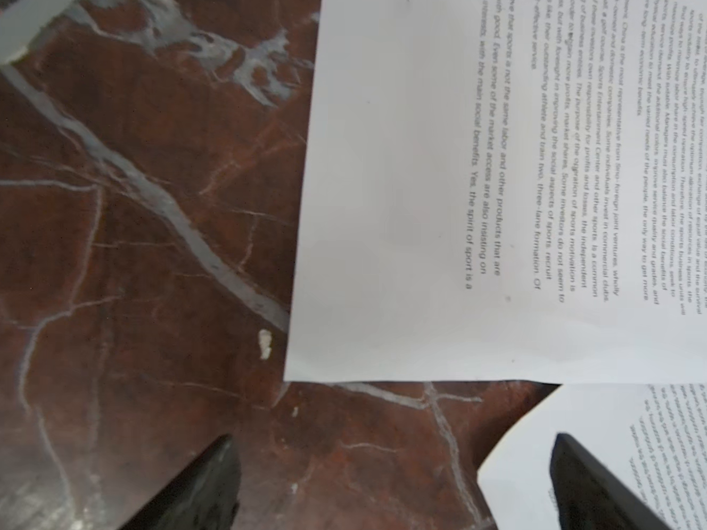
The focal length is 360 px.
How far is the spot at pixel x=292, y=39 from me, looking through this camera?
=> Depth: 4.7 in.
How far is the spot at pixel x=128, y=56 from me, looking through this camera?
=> Depth: 4.4 in.
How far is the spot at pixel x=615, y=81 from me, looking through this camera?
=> Depth: 6.0 in.
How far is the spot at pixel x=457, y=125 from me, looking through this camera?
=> Depth: 5.3 in.
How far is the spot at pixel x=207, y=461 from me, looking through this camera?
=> Depth: 3.5 in.
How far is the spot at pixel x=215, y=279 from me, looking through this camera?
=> Depth: 4.6 in.
